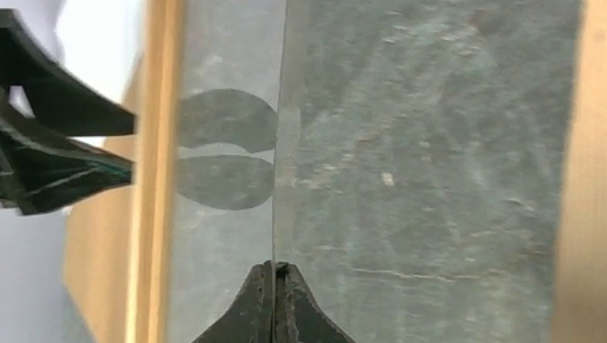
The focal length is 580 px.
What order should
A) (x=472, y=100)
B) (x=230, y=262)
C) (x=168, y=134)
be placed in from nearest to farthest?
(x=472, y=100) < (x=230, y=262) < (x=168, y=134)

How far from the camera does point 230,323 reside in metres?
0.099

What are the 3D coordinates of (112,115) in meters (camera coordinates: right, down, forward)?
(-0.139, -0.040, 0.417)

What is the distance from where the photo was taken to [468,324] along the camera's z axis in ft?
0.553

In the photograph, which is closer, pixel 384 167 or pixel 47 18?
pixel 384 167

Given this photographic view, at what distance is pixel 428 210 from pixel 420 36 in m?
0.057

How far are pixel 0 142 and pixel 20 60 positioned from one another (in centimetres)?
6.5

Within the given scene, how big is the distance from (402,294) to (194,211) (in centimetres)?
19.0

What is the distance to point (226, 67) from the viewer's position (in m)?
0.322

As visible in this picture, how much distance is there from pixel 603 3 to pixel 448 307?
9.5 cm

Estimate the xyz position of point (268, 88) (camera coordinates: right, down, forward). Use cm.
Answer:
(-1.7, -3.9, 28.1)

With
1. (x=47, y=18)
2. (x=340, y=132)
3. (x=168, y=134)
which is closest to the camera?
(x=340, y=132)

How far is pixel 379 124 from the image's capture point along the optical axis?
0.209m

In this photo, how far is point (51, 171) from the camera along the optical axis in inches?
14.58

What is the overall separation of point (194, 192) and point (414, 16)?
0.199 m

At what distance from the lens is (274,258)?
0.268 m

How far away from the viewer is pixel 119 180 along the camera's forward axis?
1.286ft

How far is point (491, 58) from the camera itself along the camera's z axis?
0.554ft

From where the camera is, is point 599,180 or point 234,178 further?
point 234,178

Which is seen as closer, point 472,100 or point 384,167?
point 472,100

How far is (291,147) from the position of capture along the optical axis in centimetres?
25.8

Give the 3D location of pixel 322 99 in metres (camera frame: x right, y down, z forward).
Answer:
(0.007, -0.029, 0.240)
